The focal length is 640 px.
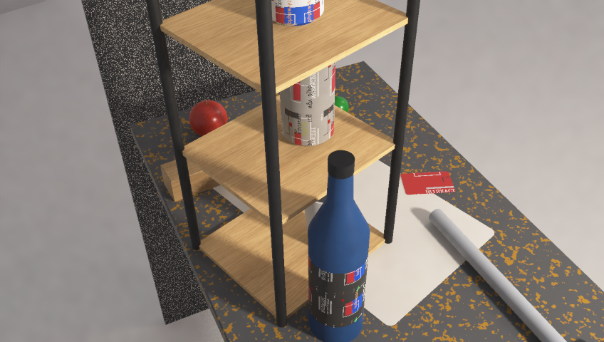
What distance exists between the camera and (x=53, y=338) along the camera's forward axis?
1.997 m

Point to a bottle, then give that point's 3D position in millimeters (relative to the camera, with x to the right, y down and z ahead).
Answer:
[337, 257], at (43, 103, 762)

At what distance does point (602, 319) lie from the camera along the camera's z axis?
905 mm

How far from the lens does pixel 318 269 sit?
792 millimetres

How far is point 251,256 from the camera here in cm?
99.3

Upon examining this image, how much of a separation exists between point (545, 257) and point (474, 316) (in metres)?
0.171

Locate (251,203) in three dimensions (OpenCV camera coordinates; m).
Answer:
(-0.064, 0.041, 0.804)

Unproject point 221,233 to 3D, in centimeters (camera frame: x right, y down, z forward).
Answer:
(-12.8, 10.0, 103.0)

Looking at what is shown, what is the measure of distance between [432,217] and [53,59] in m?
2.724

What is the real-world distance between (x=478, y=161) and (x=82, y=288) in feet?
5.178

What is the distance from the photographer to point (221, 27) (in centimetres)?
75.0

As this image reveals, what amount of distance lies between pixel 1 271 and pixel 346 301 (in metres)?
1.772

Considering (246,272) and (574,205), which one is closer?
(246,272)

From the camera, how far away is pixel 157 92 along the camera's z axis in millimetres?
1508

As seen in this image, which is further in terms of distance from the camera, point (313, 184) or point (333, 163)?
point (313, 184)

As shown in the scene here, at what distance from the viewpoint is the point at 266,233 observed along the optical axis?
1.028 meters

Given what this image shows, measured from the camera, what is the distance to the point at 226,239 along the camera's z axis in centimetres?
101.9

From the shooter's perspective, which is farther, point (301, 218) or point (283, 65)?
point (301, 218)
